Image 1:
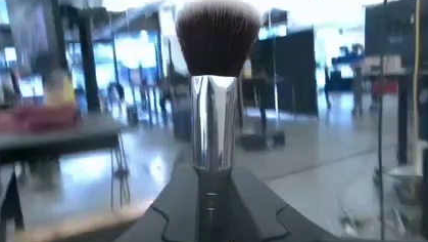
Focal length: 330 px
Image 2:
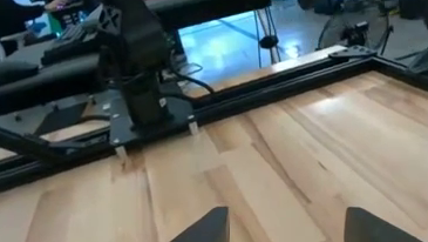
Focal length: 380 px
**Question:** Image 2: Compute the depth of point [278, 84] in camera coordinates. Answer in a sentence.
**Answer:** From the lens, point [278, 84] is about 0.61 meters away.

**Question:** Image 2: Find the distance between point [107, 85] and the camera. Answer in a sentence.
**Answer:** Point [107, 85] has a depth from the camera of 0.55 meters.

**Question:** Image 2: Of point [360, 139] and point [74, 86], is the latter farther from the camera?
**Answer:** Yes

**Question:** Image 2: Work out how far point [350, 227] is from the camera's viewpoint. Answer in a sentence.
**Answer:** The distance from the camera to point [350, 227] is 0.10 meters.

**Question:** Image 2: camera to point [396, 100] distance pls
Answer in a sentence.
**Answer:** The depth of point [396, 100] is 0.49 meters.

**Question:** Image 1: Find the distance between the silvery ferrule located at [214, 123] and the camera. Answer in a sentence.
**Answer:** In camera coordinates, the silvery ferrule located at [214, 123] has a depth of 0.10 meters.

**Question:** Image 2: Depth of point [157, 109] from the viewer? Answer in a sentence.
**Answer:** From the lens, point [157, 109] is about 0.56 meters away.

